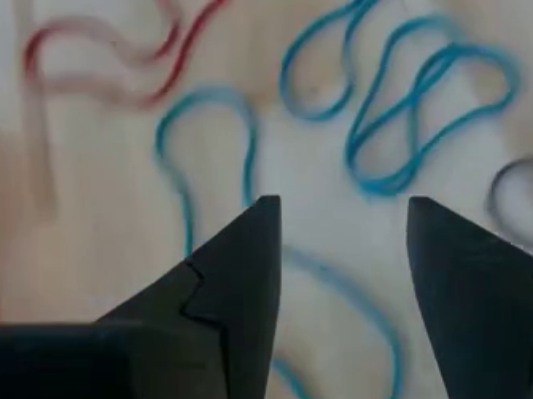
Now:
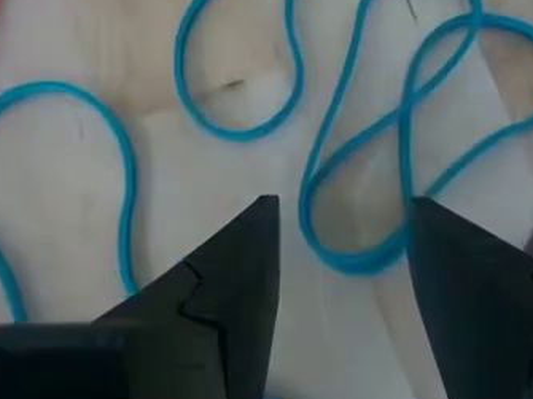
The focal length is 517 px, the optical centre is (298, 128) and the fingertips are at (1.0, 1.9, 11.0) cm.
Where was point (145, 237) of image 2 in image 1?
[258, 175]
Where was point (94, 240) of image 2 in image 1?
[230, 177]
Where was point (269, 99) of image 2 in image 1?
[329, 98]
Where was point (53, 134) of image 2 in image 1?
[212, 118]
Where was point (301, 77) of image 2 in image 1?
[351, 84]
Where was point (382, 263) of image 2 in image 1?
[397, 189]
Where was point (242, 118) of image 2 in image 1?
[315, 109]
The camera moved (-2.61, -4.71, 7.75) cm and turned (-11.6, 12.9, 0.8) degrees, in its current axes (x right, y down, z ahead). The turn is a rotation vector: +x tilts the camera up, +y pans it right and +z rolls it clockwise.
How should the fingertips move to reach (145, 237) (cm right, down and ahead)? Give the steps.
Same point in image 1: (258, 175)
Lens distortion: small
Corrected for the turn = (258, 175) rotated by (11.6, -12.9, -0.8) degrees = (136, 71)
Disparity in y = 71 - 237 = -166 px
Pixels from centre = 71 - 128 = -57 px
Depth = (focal length * move down - pixels from centre * move ahead) / disparity = (517 * (-4.71) - (-57) * 7.75) / (-166) = (-2435.07 - (-441.75)) / (-166) = -1993.32 / (-166) = 12.0 cm
Right of the camera = (x - centre x) * depth / focal length = (145 - 298) * 12.0 / 517 = -3.6 cm
Down from the camera = (y - centre y) * depth / focal length = (237 - 128) * 12.0 / 517 = 2.5 cm
Offset = (right, down, depth) - fingertips = (-3.6, 2.5, 12.0) - (1.0, 1.9, 11.0) = (-4.6, 0.6, 1.0) cm
Between the fingers? maybe
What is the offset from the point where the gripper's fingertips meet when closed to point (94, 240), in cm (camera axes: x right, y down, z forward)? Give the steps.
Same point in image 1: (230, 177)
Lens distortion: small
Corrected for the turn = (230, 177) rotated by (11.6, -12.9, -0.8) degrees = (105, 73)
Disparity in y = 73 - 240 = -167 px
Pixels from centre = 73 - 128 = -55 px
Depth = (focal length * move down - pixels from centre * move ahead) / disparity = (517 * (-4.71) - (-55) * 7.75) / (-167) = (-2435.07 - (-426.25)) / (-167) = -2008.82 / (-167) = 12.0 cm
Right of the camera = (x - centre x) * depth / focal length = (94 - 298) * 12.0 / 517 = -4.7 cm
Down from the camera = (y - centre y) * depth / focal length = (240 - 128) * 12.0 / 517 = 2.6 cm
Offset = (right, down, depth) - fingertips = (-4.7, 2.6, 12.0) - (1.0, 1.9, 11.0) = (-5.7, 0.7, 1.0) cm
Between the fingers? no
